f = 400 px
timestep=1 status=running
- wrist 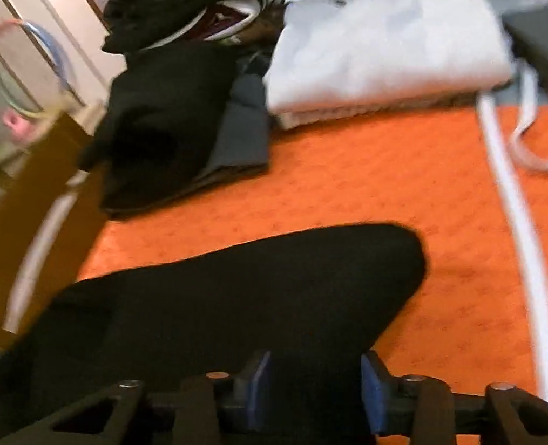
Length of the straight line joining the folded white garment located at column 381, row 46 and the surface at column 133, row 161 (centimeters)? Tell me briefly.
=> ~31.1 cm
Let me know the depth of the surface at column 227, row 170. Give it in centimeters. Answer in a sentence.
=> The camera is 45.5 cm from the surface at column 227, row 170.
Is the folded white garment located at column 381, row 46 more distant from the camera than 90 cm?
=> No.
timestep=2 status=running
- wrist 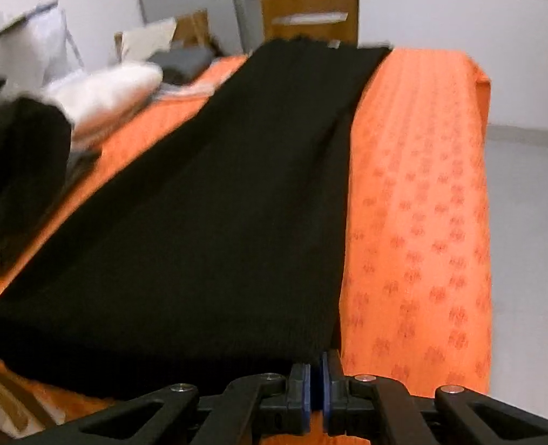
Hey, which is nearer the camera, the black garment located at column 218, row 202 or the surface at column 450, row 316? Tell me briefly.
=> The surface at column 450, row 316 sits closer.
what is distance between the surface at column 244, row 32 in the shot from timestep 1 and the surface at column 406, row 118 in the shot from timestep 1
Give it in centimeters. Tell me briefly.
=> That's roughly 24.9 cm.
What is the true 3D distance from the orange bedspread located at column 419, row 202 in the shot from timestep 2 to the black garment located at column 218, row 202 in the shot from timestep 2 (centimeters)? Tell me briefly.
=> Around 15.9 cm, point to point.
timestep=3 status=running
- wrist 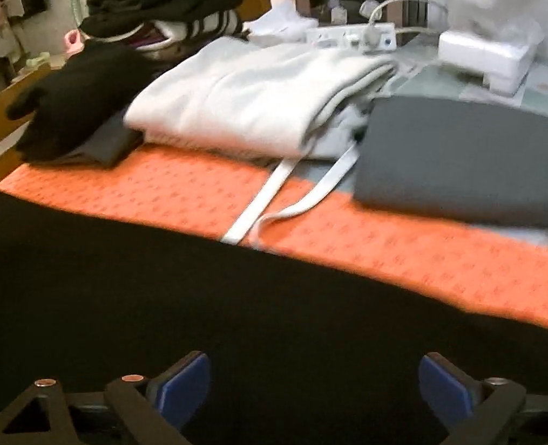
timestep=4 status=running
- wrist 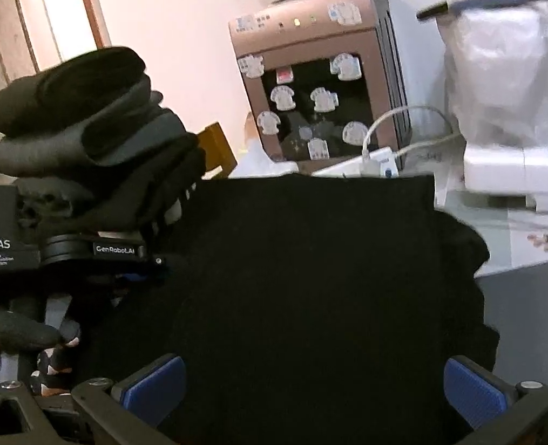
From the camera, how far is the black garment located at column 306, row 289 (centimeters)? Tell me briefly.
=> Close to 28.2 cm.
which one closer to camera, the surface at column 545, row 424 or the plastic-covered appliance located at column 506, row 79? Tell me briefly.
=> The closer one is the surface at column 545, row 424.
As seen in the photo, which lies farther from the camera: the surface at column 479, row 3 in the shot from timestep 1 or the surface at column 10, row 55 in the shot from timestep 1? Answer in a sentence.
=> The surface at column 10, row 55 in the shot from timestep 1 is the more distant one.
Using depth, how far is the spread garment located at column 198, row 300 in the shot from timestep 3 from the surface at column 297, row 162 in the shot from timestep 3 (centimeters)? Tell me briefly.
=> roughly 21.1 cm
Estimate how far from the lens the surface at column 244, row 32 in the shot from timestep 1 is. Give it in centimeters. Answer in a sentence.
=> The camera is 50.4 cm from the surface at column 244, row 32 in the shot from timestep 1.
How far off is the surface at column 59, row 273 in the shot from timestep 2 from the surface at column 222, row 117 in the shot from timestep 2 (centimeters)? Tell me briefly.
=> I'd say 27.9 cm.
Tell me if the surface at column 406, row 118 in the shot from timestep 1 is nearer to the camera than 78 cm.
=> Yes.
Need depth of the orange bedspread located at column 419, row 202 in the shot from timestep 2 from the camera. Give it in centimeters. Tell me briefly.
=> Approximately 31.3 cm.
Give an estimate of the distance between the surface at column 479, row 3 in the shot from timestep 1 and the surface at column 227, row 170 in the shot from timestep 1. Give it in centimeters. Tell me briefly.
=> My estimate is 37.2 cm.
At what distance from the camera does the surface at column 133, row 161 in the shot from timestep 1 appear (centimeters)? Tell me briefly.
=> Roughly 46.0 cm.
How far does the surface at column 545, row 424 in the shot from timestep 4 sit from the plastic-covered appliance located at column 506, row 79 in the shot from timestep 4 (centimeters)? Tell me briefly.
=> The distance is about 48.5 cm.
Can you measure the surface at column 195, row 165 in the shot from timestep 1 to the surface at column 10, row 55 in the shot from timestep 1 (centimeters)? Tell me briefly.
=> 307.0 cm
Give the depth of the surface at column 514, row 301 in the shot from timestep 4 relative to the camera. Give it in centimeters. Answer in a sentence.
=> The camera is 29.2 cm from the surface at column 514, row 301 in the shot from timestep 4.
